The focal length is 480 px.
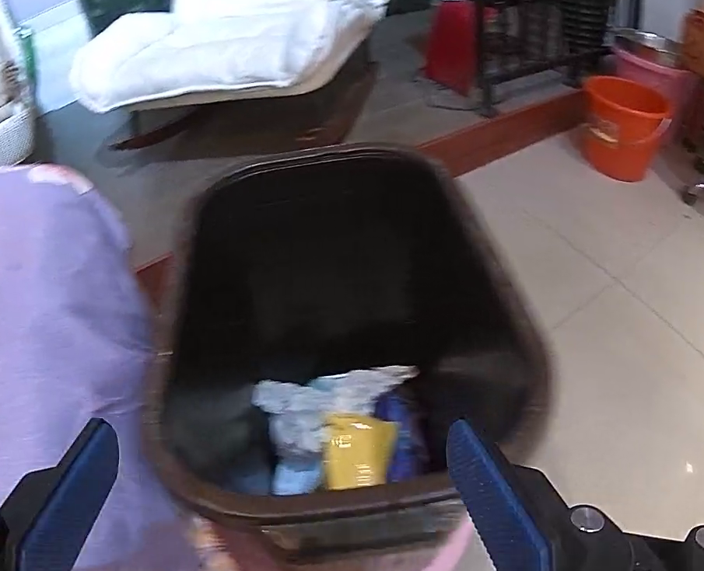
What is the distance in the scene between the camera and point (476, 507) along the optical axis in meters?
0.10

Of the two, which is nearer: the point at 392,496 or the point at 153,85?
the point at 392,496

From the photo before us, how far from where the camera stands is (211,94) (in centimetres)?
106.5

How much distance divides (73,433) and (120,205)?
1190 millimetres

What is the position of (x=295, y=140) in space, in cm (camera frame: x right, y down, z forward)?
(-15.5, -41.7, 132.5)

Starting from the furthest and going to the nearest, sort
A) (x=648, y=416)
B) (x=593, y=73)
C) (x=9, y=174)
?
(x=593, y=73)
(x=648, y=416)
(x=9, y=174)

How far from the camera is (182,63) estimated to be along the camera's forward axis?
1046mm

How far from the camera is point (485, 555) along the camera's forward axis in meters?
0.66

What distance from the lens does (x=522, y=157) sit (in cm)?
144.7

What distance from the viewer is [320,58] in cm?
96.9

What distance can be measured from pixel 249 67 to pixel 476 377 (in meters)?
0.95

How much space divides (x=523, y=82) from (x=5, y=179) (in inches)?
63.74

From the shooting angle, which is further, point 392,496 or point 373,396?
point 373,396

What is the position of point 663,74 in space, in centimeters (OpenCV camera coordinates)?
(106.3, -69.2, 123.6)

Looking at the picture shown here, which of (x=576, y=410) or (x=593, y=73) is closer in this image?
(x=576, y=410)

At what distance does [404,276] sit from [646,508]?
26.21 inches

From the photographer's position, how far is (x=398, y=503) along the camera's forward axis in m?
0.18

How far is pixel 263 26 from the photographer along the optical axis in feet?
3.96

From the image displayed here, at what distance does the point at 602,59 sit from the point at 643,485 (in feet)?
5.17

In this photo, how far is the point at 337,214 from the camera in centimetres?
41.5

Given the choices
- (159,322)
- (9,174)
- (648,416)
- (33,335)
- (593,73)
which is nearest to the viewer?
(33,335)

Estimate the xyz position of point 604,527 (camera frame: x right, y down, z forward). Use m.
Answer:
(0.047, 0.042, 0.069)

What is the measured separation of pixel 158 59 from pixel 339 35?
1.562 feet
